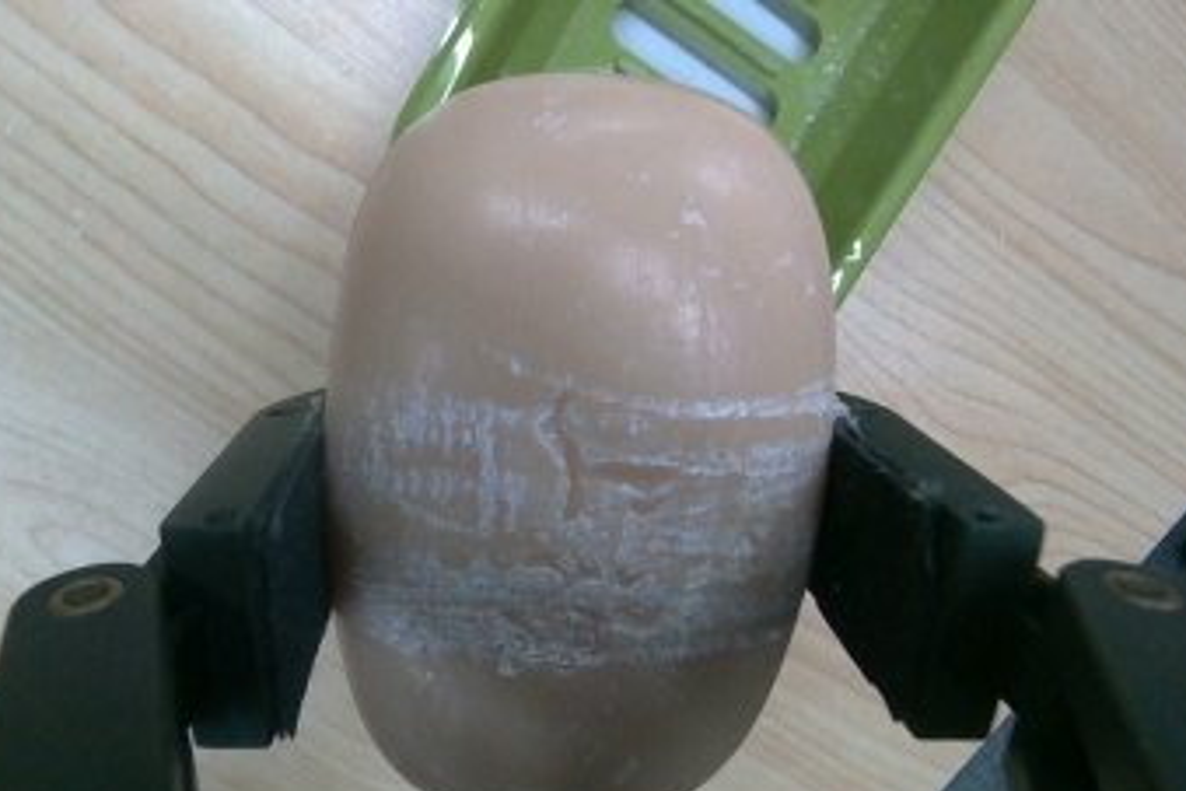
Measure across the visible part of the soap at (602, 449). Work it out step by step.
Real size ≈ 5.3 cm
Edges: (327, 449), (827, 449)
Apparent size = 827 - 327 = 500 px
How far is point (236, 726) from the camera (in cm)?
7.0
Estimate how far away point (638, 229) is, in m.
0.067
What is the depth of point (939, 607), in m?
0.070
